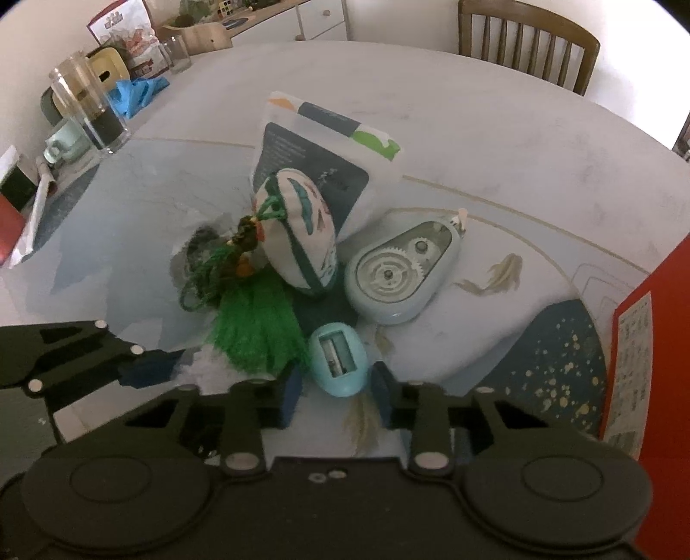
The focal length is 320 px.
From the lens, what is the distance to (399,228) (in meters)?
0.216

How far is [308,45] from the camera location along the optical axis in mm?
423

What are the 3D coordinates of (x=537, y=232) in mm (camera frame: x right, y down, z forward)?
(147, -45, 199)

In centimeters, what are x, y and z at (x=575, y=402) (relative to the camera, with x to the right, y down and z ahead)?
(14.1, 6.5, 14.3)

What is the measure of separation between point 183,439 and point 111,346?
109mm

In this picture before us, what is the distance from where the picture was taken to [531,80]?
304mm

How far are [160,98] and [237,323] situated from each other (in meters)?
0.526

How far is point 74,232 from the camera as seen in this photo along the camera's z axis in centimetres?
28.8

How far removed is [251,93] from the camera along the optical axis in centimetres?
35.5

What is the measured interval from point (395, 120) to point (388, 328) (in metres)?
0.214

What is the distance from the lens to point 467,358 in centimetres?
16.8

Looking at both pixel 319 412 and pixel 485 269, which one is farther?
pixel 485 269

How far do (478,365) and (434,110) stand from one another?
0.257 m

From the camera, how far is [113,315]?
0.218 m

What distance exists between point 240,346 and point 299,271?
0.048 m

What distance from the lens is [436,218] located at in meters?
0.198

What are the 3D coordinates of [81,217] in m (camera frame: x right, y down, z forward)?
(-0.322, -0.096, 0.300)

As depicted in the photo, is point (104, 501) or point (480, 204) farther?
point (480, 204)

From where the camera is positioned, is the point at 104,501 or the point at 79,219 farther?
the point at 79,219

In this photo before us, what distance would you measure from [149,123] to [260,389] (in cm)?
48.7

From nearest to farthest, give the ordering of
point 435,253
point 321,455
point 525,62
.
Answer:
point 321,455, point 435,253, point 525,62

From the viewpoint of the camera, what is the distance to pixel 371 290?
0.586 ft

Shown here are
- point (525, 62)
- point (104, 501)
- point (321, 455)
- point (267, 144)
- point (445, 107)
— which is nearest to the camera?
point (104, 501)
